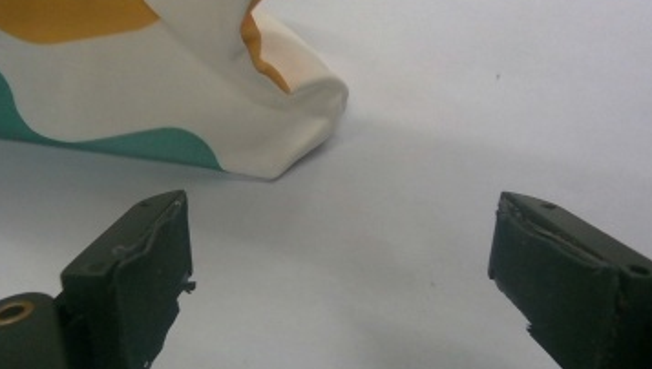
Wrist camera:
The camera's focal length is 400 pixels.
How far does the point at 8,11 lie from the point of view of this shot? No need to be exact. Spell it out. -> one hundred sixty-six millimetres
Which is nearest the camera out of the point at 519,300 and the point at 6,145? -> the point at 519,300
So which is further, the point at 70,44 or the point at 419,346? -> the point at 70,44
